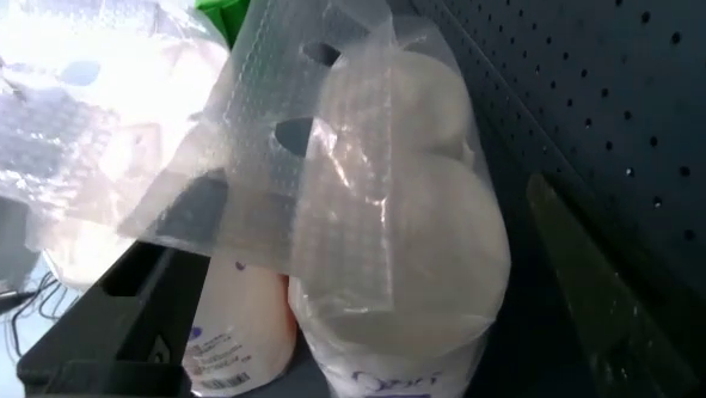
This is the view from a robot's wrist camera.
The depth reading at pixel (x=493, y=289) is 12.6 cm.
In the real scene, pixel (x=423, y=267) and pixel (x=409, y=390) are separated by 4.4 cm, point to point.
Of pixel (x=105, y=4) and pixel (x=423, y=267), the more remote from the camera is pixel (x=105, y=4).
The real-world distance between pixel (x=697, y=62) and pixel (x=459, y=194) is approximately 17.9 cm.
